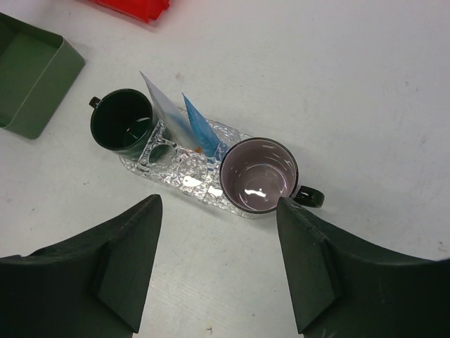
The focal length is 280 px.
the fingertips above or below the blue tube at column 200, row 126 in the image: below
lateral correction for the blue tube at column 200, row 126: left
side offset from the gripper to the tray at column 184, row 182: left: 4.5 cm
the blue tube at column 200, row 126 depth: 29.0 cm
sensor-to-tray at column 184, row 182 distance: 34.4 cm
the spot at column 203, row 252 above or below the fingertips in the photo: below
